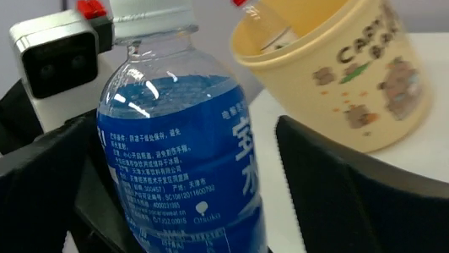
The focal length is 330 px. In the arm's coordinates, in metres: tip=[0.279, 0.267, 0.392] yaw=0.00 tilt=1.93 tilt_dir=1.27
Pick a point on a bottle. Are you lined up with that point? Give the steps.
Bottle: pixel (175, 134)
Going straight down, the gripper lands at: (182, 118)
Offset right in the image ≈ 0.005 m (as if seen from straight overhead; perspective puts the point's pixel left of the landing spot)
Offset up in the image ≈ -0.028 m
Image right, in the arm's axes = (cos(yaw), sin(yaw)) = (cos(0.00), sin(0.00)) = (1.000, 0.000)
Image up, in the arm's axes = (-sin(yaw), cos(yaw)) = (0.000, 1.000)
Move = offset right * image right + offset up * image up = 0.005 * (1.000, 0.000) + (-0.028) * (0.000, 1.000) = (0.005, -0.028) m
Goal = tip + move = (0.279, 0.267) + (0.005, -0.028) = (0.284, 0.239) m
Length of the move = sqrt(0.005^2 + (-0.028)^2) = 0.028 m
Lined up (within 0.02 m)? 0.028 >= 0.02, so no
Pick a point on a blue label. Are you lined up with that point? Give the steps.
Blue label: pixel (183, 167)
Going straight down, the gripper lands at: (182, 118)
Offset right in the image ≈ 0.000 m
Offset up in the image ≈ -0.032 m
Image right, in the arm's axes = (cos(yaw), sin(yaw)) = (cos(0.00), sin(0.00)) = (1.000, 0.000)
Image up, in the arm's axes = (-sin(yaw), cos(yaw)) = (0.000, 1.000)
Move = offset right * image right + offset up * image up = 0.000 * (1.000, 0.000) + (-0.032) * (0.000, 1.000) = (0.000, -0.032) m
Goal = tip + move = (0.279, 0.267) + (0.000, -0.032) = (0.279, 0.235) m
Length of the move = sqrt(0.000^2 + (-0.032)^2) = 0.032 m
Lined up (within 0.02 m)? 0.032 >= 0.02, so no
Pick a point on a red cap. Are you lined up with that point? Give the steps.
Red cap: pixel (91, 8)
Going straight down, the gripper lands at: (182, 118)
Offset right in the image ≈ -0.026 m
Offset up in the image ≈ 0.083 m
Image right, in the arm's axes = (cos(yaw), sin(yaw)) = (cos(0.00), sin(0.00)) = (1.000, 0.000)
Image up, in the arm's axes = (-sin(yaw), cos(yaw)) = (0.000, 1.000)
Move = offset right * image right + offset up * image up = -0.026 * (1.000, 0.000) + 0.083 * (0.000, 1.000) = (-0.026, 0.083) m
Goal = tip + move = (0.279, 0.267) + (-0.026, 0.083) = (0.253, 0.350) m
Length of the move = sqrt((-0.026)^2 + 0.083^2) = 0.087 m
Lined up (within 0.02 m)? 0.087 >= 0.02, so no
